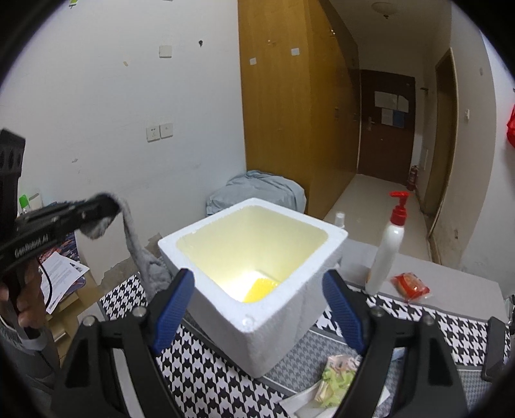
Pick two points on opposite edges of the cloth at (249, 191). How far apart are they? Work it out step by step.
Actual size ≈ 66.4 cm
Opposite edges: (213, 193), (303, 190)
Apparent size = √((303 - 213)² + (193 - 190)²) = 90 px
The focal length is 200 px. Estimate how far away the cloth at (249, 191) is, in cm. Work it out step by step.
Distance from the camera = focal length · actual size / apparent size = 200 · 66.4 / 90 = 147.6 cm
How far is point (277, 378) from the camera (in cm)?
20.5
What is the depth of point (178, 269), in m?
0.187
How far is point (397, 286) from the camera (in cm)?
31.6
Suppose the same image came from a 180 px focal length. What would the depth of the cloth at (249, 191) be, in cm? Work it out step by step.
Distance from the camera = focal length · actual size / apparent size = 180 · 66.4 / 90 = 132.8 cm
